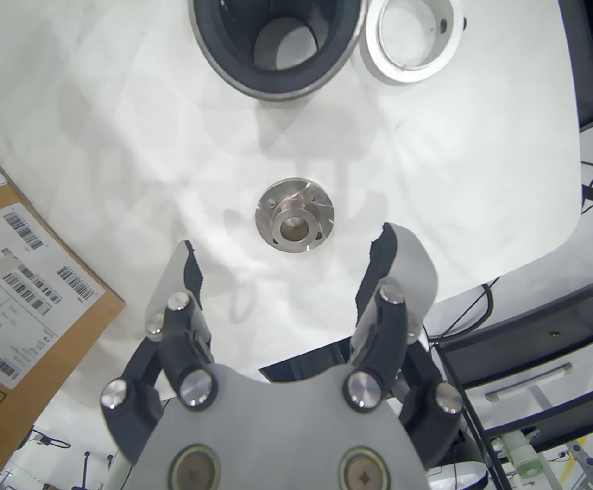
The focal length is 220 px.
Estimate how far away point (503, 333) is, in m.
0.90
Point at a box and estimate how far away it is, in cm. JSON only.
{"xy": [56, 308], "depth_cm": 16.3}
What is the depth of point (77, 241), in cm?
18.8
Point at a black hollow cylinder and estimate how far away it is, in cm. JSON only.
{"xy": [227, 28], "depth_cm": 6.8}
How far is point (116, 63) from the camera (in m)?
0.12
